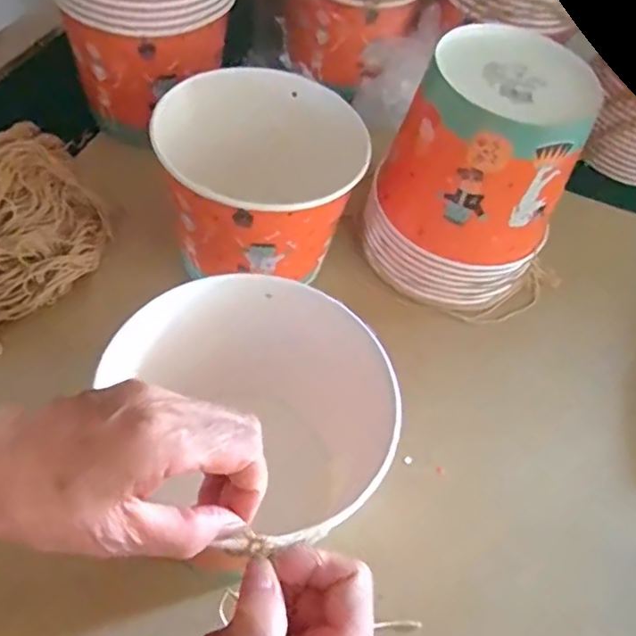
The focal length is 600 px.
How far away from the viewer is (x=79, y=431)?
9.25 inches

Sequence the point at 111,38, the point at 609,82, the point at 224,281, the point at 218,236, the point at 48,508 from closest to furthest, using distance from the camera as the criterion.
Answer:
1. the point at 48,508
2. the point at 224,281
3. the point at 218,236
4. the point at 111,38
5. the point at 609,82

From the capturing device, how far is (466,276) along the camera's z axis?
20.54 inches

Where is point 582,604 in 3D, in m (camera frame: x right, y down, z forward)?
(0.182, 0.198, 0.415)

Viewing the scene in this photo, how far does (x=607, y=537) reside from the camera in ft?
1.47

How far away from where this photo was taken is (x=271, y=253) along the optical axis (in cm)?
46.0

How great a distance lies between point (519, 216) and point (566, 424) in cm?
17.8

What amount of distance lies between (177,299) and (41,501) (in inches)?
6.16

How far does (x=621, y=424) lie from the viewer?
0.51 m

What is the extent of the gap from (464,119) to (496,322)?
0.20 meters

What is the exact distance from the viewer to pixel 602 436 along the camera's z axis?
498 millimetres

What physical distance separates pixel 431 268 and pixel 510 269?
0.07 m

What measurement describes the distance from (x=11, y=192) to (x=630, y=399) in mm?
551

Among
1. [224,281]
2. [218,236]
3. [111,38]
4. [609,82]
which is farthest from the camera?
[609,82]

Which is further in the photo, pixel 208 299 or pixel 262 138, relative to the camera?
pixel 262 138

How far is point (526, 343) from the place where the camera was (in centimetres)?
54.7

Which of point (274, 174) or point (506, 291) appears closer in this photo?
point (274, 174)

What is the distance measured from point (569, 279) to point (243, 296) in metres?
0.36

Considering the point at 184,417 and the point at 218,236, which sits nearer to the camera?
the point at 184,417

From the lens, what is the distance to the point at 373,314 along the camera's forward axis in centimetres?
54.6

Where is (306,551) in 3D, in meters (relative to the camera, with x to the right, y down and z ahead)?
(-0.005, 0.108, 0.279)

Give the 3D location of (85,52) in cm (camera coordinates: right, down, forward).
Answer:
(-20.5, -23.4, 53.3)

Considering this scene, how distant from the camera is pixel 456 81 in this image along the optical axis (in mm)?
435
